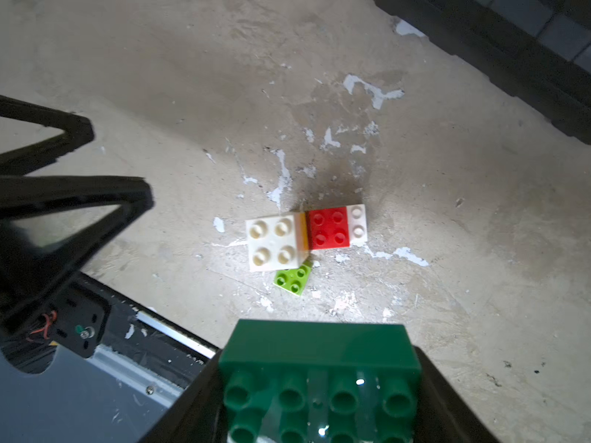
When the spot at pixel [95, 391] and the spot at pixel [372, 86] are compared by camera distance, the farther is the spot at pixel [95, 391].
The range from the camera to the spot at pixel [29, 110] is 16 cm.
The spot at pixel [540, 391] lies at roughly 23 cm from the camera.
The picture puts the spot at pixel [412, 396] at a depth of 7 cm.
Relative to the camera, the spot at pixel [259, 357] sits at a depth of 8 cm.
